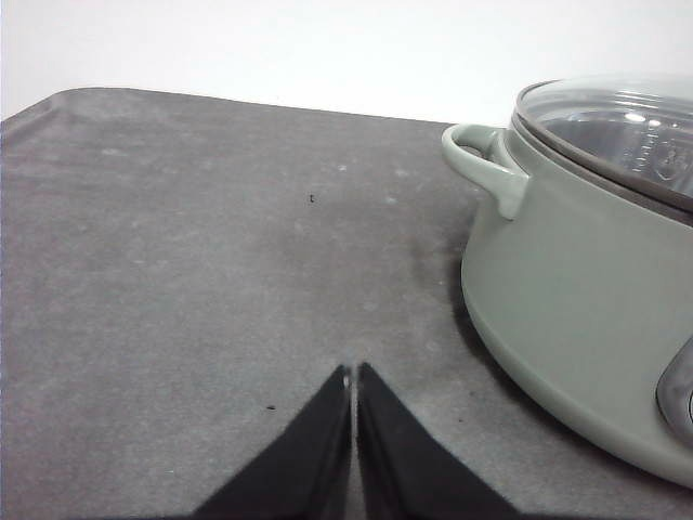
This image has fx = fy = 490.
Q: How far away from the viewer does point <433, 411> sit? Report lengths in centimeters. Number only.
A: 26.6
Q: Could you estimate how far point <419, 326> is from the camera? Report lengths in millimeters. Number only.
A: 325
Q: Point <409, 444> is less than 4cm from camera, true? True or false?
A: false
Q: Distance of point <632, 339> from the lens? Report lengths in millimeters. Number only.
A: 205
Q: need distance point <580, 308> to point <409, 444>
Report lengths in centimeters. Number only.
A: 17.3
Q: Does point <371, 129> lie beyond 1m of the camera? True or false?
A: false
